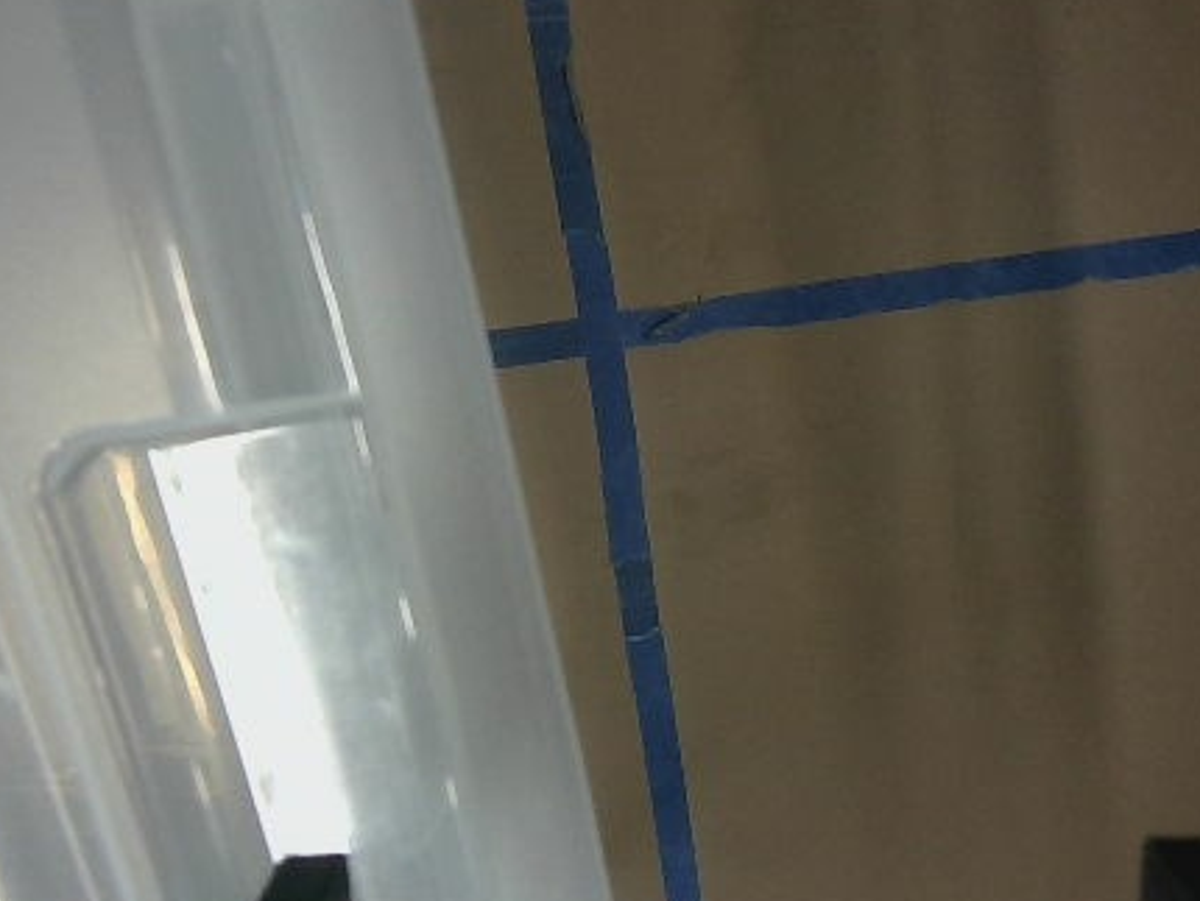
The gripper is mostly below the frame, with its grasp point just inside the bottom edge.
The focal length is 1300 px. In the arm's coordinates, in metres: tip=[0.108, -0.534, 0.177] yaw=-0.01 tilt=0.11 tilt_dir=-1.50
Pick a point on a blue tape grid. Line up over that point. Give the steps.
Blue tape grid: at (595, 338)
Going straight down, the gripper lands at: (682, 476)
Error right in the image ~ -0.021 m
Error up in the image ~ 0.037 m
Image right, in the arm's axes = (cos(yaw), sin(yaw)) = (cos(-0.01), sin(-0.01)) = (1.000, -0.010)
Image up, in the arm's axes = (-sin(yaw), cos(yaw)) = (0.010, 1.000)
Move = error right * image right + error up * image up = -0.021 * (1.000, -0.010) + 0.037 * (0.010, 1.000) = (-0.021, 0.037) m
Goal = tip + move = (0.108, -0.534) + (-0.021, 0.037) = (0.087, -0.497) m
Length of the move = sqrt((-0.021)**2 + 0.037**2) = 0.043 m
Lined up before the move (within 0.02 m)? 0.043 >= 0.02, so no
